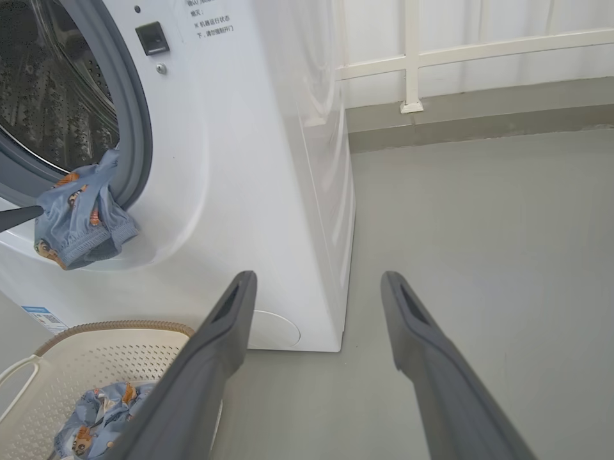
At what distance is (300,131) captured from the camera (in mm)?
285

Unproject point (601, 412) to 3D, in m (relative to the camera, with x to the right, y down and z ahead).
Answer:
(0.334, 0.208, 0.339)

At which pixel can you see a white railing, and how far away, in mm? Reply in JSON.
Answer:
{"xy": [412, 57], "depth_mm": 848}

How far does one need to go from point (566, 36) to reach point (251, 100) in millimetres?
972

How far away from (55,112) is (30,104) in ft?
0.14

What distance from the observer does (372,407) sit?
1.323 ft

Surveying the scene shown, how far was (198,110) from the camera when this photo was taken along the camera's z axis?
0.856ft

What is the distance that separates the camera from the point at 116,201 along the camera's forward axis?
1.145 feet

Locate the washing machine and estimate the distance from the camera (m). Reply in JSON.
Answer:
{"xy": [258, 159], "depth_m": 0.267}

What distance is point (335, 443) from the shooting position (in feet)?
1.25

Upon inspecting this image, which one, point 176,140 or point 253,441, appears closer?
point 176,140

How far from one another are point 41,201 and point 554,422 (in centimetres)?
64.5

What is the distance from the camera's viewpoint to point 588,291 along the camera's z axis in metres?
0.45

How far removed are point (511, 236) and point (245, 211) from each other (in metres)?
0.50

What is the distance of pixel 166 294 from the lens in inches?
16.72

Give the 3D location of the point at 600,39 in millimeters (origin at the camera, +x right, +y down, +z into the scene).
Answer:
(750, -488, 756)

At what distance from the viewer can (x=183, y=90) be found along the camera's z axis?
0.26 m

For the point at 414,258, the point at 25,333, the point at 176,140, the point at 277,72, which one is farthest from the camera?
the point at 25,333

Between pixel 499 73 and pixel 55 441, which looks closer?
pixel 55 441

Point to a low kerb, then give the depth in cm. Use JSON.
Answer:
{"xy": [507, 121], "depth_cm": 80.0}
